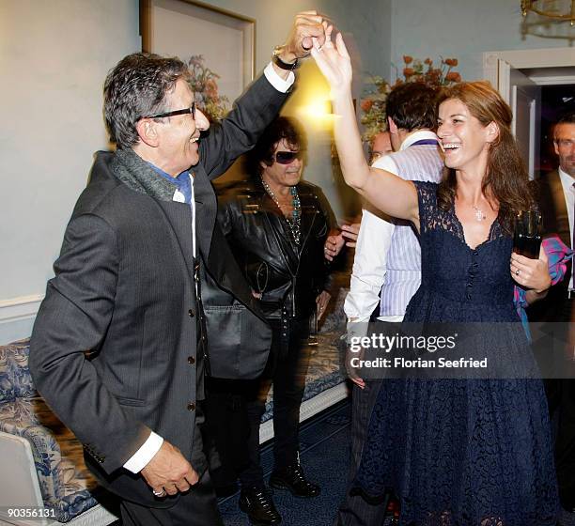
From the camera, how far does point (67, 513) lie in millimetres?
2570

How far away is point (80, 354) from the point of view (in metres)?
1.49

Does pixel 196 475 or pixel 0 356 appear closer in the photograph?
pixel 196 475

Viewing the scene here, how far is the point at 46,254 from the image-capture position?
3354 mm

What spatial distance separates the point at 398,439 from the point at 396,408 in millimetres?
91

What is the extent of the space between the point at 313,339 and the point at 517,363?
5.99 ft

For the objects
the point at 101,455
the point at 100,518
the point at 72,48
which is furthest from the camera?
the point at 72,48

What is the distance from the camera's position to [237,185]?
3100 millimetres

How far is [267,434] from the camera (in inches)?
147

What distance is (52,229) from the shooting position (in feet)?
11.1

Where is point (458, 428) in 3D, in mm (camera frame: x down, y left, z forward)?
(463, -479, 1951)

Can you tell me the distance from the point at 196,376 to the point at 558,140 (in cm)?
273

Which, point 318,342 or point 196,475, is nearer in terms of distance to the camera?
point 196,475

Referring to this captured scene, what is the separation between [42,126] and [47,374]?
6.93ft

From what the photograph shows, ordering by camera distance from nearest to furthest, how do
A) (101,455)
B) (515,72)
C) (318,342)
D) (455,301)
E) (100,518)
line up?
(101,455)
(455,301)
(100,518)
(318,342)
(515,72)

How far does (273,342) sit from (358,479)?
95cm

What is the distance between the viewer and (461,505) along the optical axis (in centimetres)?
191

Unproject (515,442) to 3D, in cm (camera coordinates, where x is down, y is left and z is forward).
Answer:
(49, -62, 191)

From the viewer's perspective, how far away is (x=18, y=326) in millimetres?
3277

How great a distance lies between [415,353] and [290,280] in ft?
3.54

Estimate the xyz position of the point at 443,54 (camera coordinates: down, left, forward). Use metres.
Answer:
(-2.00, -1.50, 6.70)

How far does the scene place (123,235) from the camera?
1561 mm

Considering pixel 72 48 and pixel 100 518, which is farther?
pixel 72 48
